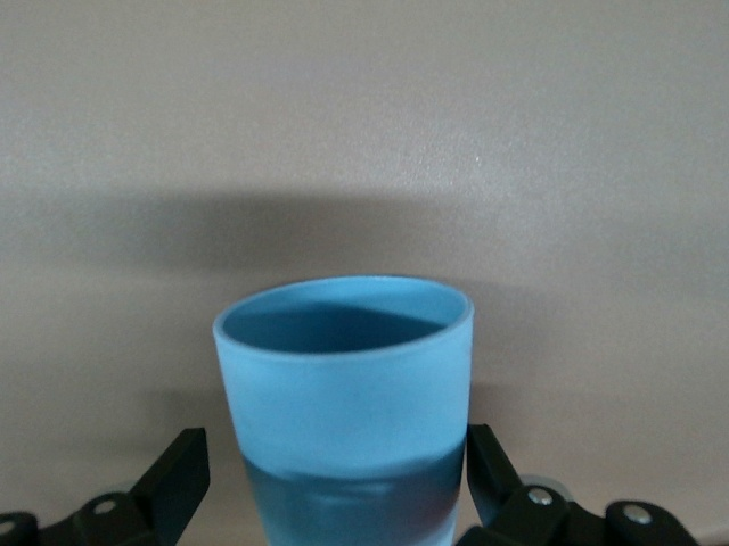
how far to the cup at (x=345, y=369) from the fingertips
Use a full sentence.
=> From the end effector fingertips to the cup at (x=345, y=369) it is 67 mm.
